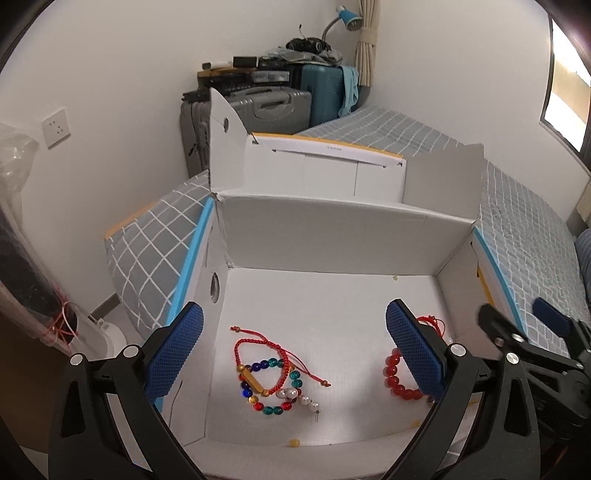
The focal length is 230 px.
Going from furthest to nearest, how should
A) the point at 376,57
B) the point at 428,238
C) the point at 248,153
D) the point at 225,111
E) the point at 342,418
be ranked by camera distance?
1. the point at 376,57
2. the point at 248,153
3. the point at 428,238
4. the point at 225,111
5. the point at 342,418

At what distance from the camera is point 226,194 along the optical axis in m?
0.211

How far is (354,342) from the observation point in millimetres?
241

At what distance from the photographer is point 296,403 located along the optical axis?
0.189 meters

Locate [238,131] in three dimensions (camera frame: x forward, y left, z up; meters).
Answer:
(0.311, 0.085, 0.170)

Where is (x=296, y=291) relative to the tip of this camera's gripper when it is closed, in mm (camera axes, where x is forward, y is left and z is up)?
(151, -3, -27)

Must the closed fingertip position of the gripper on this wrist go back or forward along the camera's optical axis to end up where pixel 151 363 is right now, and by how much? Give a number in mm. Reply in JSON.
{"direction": "back", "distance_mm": 71}

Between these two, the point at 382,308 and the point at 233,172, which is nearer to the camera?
the point at 382,308

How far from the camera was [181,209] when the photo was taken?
1.164 ft

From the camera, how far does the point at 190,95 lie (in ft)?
1.792

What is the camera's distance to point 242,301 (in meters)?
0.265

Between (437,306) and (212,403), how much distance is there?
12.60 inches

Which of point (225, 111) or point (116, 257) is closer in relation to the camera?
point (225, 111)

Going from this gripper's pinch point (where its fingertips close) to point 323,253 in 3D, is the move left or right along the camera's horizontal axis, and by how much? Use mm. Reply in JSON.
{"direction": "right", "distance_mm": 36}

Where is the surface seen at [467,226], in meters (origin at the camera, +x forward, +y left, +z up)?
(0.237, -0.230, 0.022)

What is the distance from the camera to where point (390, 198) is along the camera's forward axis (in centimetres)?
44.9

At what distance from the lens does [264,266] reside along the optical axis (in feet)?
0.966

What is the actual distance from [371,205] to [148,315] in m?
0.308

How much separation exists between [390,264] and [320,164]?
24.1 cm

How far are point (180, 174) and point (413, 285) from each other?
33.01 inches

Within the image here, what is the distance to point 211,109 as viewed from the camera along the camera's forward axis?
19.1 centimetres

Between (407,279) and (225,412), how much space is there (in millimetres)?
299

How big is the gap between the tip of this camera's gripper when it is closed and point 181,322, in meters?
0.066

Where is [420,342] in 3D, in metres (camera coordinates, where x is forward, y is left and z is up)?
(0.073, -0.050, -0.039)

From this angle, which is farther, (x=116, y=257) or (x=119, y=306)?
(x=119, y=306)

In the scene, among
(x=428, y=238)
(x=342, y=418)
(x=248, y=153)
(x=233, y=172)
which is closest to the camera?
(x=342, y=418)

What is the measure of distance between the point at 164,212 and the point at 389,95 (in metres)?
1.222
